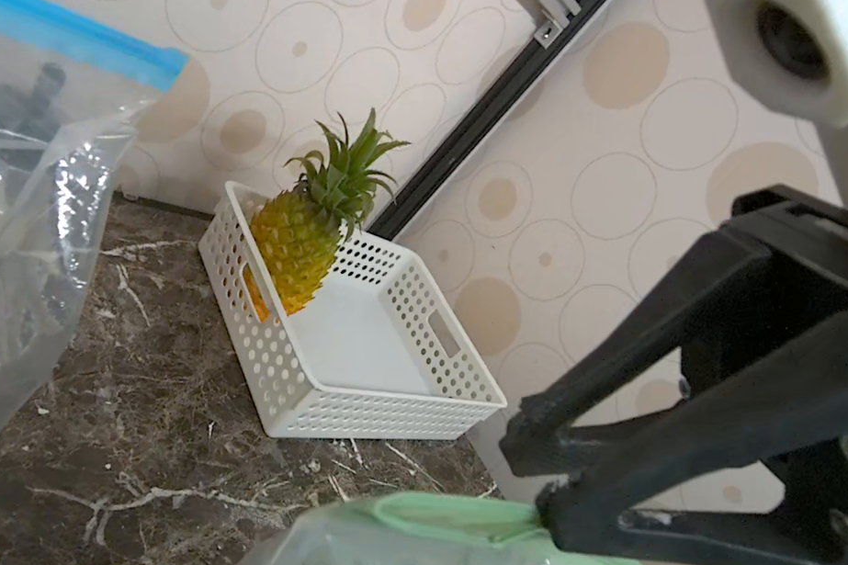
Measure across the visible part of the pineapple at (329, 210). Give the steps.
Actual size ≈ 7.3 cm
Endpoints: (293, 186), (356, 229)
Size in pixels = √((356 - 293)² + (229 - 186)²) = 76 px
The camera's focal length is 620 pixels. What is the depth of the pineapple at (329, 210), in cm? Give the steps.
Depth = focal length · actual size / size in pixels = 620 · 7.3 / 76 = 59.6 cm
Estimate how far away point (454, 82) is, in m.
0.84
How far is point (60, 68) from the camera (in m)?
0.17
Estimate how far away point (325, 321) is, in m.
0.75
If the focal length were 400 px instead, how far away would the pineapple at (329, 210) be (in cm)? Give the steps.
Depth = focal length · actual size / size in pixels = 400 · 7.3 / 76 = 38.4 cm
